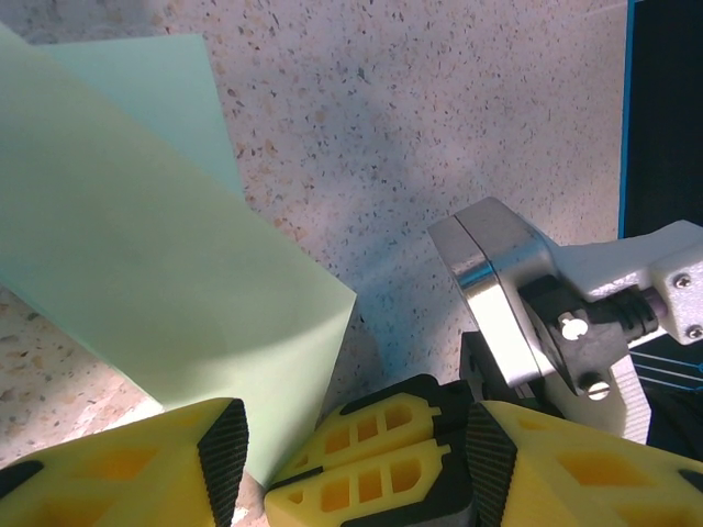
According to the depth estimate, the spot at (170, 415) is 79 mm from the camera.
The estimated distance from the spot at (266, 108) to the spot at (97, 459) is 102 mm.
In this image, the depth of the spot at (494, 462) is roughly 79 mm.
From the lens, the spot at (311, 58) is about 141 mm away.
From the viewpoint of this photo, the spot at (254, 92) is 127 mm away.
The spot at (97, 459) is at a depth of 66 mm.
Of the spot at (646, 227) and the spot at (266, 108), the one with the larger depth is the spot at (646, 227).
